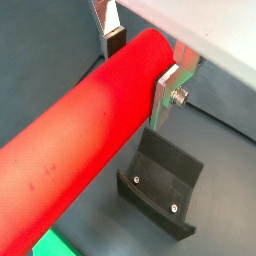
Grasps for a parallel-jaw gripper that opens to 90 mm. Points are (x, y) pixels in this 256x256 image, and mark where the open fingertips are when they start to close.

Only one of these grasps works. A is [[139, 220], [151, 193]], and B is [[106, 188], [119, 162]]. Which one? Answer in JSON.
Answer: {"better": "A", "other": "off_balance"}

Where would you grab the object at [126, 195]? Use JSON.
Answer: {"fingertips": [[145, 220], [153, 199]]}

